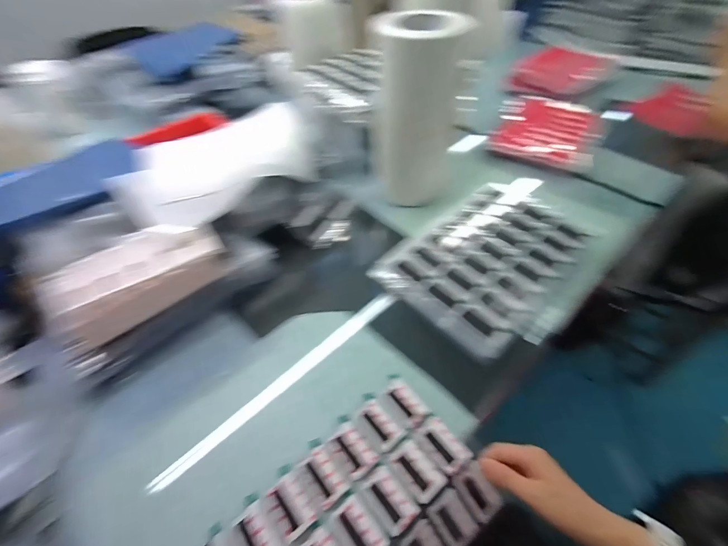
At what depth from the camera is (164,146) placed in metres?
0.60

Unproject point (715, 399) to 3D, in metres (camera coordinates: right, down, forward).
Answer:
(1.376, 0.494, 1.308)

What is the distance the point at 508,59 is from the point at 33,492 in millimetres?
1443

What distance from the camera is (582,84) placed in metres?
0.89

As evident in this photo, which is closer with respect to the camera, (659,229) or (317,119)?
(317,119)

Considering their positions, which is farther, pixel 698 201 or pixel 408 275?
pixel 698 201

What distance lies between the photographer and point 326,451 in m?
0.38

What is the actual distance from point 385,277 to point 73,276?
41.6 cm

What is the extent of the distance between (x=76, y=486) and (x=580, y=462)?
0.79m

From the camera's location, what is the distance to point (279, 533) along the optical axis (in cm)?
33.3

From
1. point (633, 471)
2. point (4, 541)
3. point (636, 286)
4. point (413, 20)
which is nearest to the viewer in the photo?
point (4, 541)

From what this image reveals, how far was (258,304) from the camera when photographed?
0.57 metres

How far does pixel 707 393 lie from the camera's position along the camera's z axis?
131.2 cm

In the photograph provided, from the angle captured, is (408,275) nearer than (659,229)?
Yes

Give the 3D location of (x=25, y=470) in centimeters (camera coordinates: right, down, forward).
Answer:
(-35.2, 20.6, 34.8)

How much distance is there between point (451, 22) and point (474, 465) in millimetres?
574

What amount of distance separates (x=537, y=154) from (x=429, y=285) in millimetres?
406

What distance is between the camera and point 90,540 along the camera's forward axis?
0.38 metres

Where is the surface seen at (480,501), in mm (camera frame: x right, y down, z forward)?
(126, 246, 361)

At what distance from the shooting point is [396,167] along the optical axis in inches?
24.51

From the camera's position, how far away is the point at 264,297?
57.2 centimetres

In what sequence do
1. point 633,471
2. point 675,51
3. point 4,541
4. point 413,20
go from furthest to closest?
point 675,51 > point 633,471 > point 413,20 > point 4,541

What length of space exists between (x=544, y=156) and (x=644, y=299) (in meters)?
0.52
